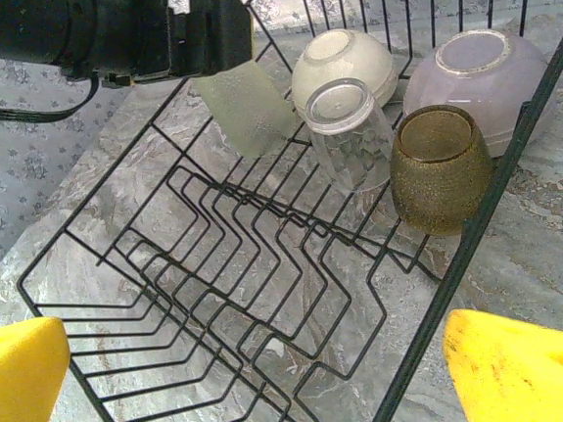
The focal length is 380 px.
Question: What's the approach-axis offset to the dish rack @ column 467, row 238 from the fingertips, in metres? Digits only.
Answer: 0.094

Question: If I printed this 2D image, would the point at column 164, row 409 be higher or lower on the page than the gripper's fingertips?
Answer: lower

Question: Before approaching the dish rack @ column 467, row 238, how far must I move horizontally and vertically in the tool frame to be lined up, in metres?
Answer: 0.110 to the right / 0.034 down

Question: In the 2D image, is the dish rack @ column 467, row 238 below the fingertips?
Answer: no

